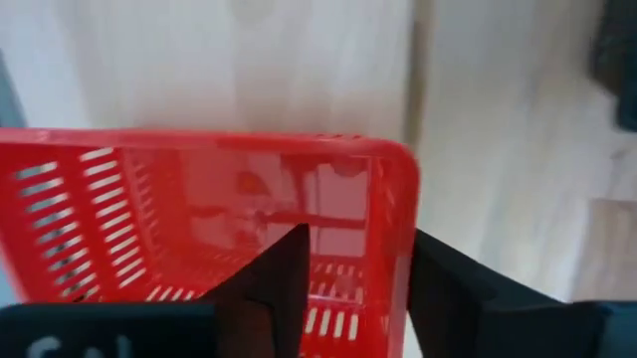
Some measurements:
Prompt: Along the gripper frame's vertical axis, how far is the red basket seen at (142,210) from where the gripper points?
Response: Down: 2.7 centimeters.

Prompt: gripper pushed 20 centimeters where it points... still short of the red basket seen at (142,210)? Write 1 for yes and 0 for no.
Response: 0

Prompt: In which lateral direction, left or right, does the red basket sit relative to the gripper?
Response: Left.

